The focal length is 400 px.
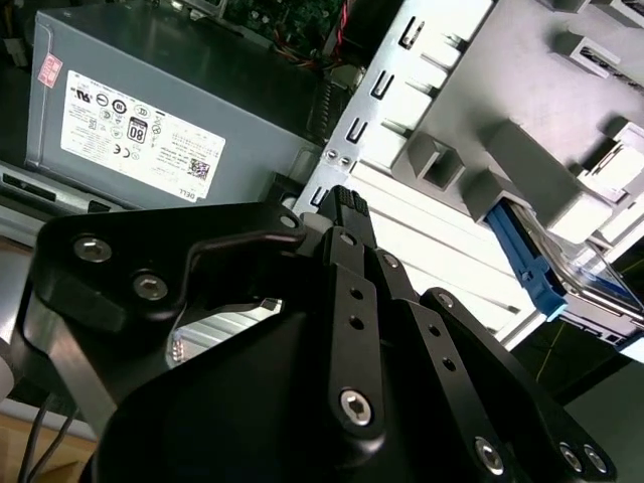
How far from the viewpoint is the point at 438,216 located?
0.397 m

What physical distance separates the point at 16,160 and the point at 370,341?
0.740 ft

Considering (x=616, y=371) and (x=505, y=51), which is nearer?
(x=505, y=51)

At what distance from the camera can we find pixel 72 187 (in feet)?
0.692

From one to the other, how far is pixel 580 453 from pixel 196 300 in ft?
0.295

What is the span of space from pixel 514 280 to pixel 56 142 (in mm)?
431

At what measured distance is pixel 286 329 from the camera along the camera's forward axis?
8.5 centimetres

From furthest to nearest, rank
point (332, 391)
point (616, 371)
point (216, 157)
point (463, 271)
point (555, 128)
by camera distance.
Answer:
point (616, 371) → point (463, 271) → point (555, 128) → point (216, 157) → point (332, 391)

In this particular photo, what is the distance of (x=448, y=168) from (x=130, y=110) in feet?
0.800

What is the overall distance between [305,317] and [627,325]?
0.266m

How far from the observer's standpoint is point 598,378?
1.693m

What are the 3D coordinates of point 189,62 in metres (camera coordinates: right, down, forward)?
(-0.068, -0.091, 0.205)

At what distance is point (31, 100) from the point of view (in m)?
0.191

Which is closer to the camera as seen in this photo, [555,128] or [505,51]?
[505,51]

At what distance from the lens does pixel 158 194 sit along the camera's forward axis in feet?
0.710

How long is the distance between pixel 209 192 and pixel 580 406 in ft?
6.899

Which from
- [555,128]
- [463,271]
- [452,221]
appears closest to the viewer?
[555,128]

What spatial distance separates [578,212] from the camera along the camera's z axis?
0.735 ft

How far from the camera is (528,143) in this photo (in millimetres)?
296

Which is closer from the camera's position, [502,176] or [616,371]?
[502,176]

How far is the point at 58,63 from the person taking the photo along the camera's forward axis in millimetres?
181

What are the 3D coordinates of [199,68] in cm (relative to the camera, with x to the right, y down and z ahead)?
(-6.3, -8.9, 20.5)

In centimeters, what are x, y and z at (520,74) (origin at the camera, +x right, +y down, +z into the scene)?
(15.9, -13.1, 31.4)
